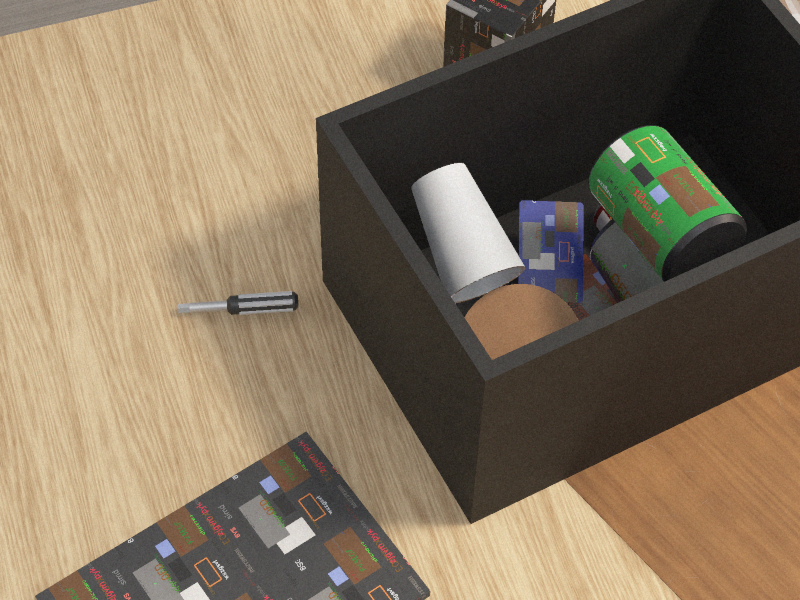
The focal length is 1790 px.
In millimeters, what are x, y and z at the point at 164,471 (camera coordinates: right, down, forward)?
(-188, 137, 1430)

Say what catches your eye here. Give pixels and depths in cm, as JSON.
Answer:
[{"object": "screwdriver", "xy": [247, 304], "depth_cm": 149.9}, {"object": "cup", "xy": [464, 234], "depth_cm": 137.8}]

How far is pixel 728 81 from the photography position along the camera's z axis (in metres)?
1.520

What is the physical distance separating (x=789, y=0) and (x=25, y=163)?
4.845 ft

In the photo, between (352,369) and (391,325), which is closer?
(391,325)

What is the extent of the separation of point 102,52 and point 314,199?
0.865 ft

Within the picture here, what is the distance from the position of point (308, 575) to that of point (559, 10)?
2.075 ft

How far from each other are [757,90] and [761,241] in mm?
235

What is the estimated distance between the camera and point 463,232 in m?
1.378

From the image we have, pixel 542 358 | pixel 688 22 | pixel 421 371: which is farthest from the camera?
pixel 688 22

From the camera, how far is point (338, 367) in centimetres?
148.5

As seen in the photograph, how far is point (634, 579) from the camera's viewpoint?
1.383 metres

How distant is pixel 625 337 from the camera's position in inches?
50.33

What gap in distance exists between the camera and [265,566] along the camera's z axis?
137.5 centimetres

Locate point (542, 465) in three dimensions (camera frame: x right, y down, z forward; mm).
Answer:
(110, 128, 1385)

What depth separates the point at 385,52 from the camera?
65.95 inches

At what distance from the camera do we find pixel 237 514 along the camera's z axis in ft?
4.589

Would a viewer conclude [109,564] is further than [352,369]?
No
